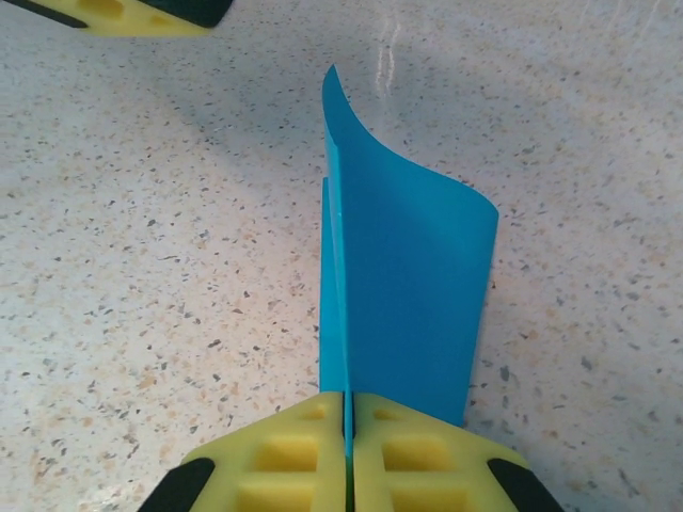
In this photo, of point (446, 54) and the paper plane near (406, 289), the more distant one is point (446, 54).
In this photo, of point (154, 159) and point (591, 268), the more distant one is point (154, 159).
In this photo, of point (60, 479) and point (195, 291), the more distant one is point (195, 291).
In this photo, of point (90, 307) and point (407, 350), the more distant one is point (90, 307).
